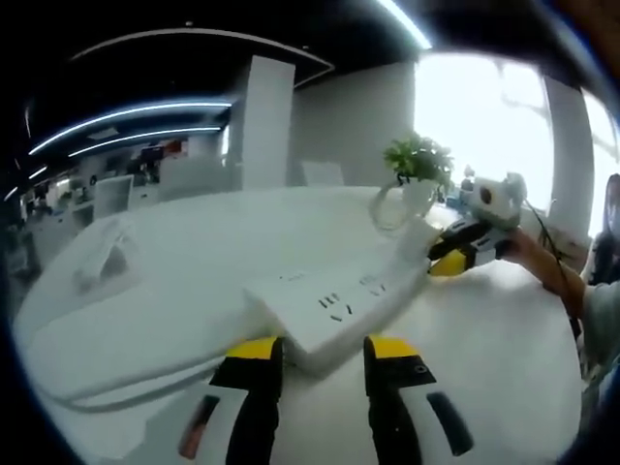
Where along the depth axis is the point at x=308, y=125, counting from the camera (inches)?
118.2 inches

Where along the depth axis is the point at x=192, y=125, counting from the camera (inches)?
128.7 inches

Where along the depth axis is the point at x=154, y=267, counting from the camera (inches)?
8.2 inches

